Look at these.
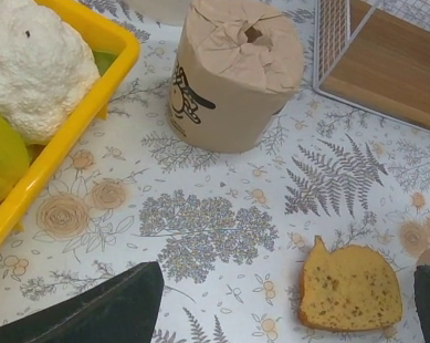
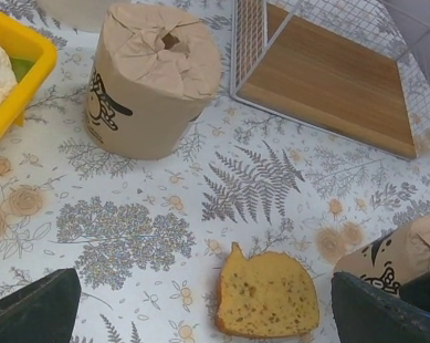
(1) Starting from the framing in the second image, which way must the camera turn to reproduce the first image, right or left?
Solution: Left
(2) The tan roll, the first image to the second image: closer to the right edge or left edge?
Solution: Left edge
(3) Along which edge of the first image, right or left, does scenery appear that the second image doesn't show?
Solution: Left
